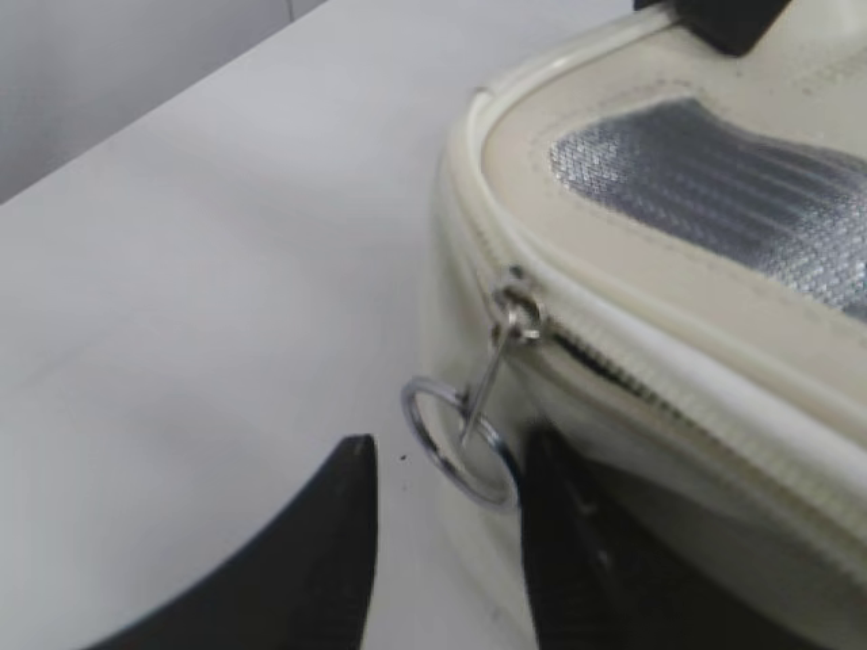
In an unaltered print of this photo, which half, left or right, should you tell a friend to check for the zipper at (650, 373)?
right

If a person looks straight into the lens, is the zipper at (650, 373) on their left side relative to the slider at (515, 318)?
yes

